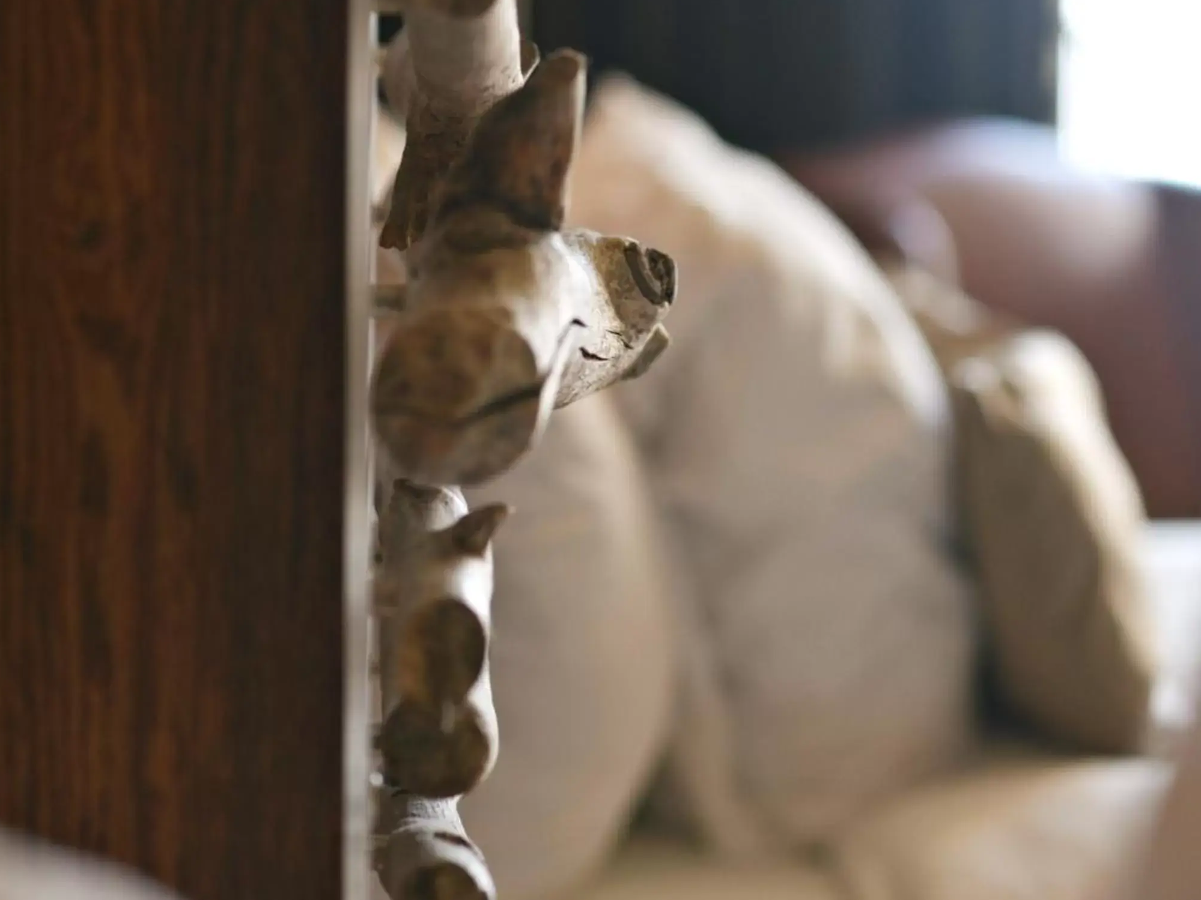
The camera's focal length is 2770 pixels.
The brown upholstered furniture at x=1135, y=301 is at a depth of 2.66 m.
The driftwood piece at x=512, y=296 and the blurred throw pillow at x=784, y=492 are 0.65 m apart.
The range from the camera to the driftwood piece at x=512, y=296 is 0.99 m.
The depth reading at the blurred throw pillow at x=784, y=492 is 1.62 m.
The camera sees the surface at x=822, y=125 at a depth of 3.15 m.
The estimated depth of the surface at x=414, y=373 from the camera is 0.97 m.
